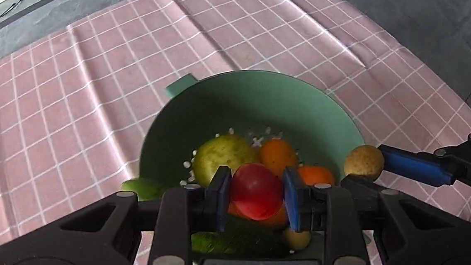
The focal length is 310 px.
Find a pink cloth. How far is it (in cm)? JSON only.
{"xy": [52, 114], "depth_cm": 33.2}
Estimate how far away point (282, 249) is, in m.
0.230
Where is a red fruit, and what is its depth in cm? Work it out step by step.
Pixel: (257, 190)
Endpoints: (257, 163), (257, 220)
Size in the image = 220 - 163 = 57 px
Real size: about 2.7 cm
Depth = focal length * real size / size in the image = 310 * 2.7 / 57 = 14.7 cm
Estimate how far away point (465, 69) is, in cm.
107.4
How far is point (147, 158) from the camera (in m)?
0.241
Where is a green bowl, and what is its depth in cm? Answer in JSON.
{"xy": [259, 93], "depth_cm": 31.2}
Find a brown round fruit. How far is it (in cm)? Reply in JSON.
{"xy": [362, 161], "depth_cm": 17.2}
